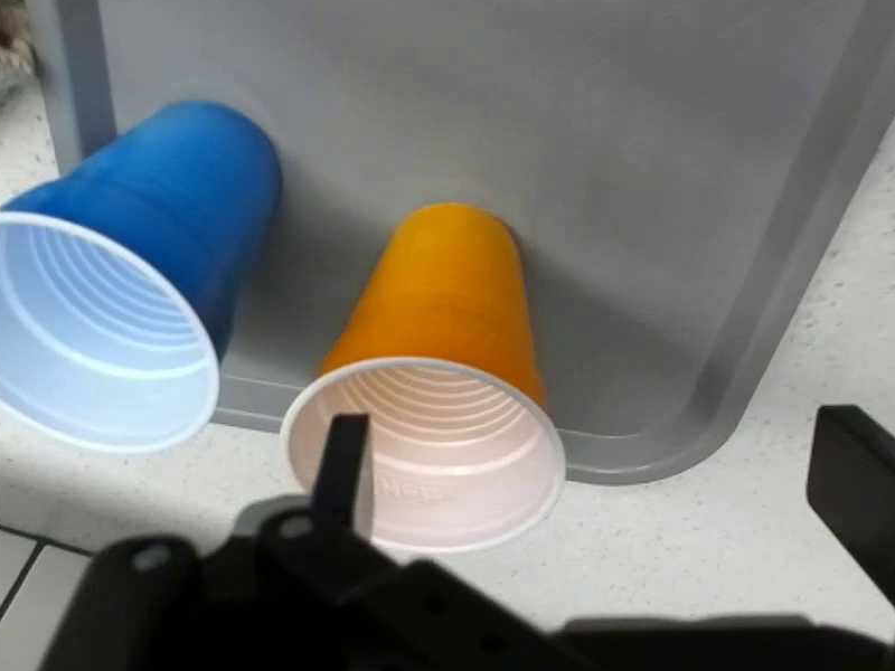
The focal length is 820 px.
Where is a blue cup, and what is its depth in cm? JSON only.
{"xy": [85, 280], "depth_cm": 30.2}
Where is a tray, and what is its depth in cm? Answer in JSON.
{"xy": [641, 101], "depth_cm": 30.1}
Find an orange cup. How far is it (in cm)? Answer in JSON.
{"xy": [453, 397], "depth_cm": 30.6}
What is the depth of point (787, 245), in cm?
32.1
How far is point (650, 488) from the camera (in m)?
0.436
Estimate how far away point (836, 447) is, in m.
0.148
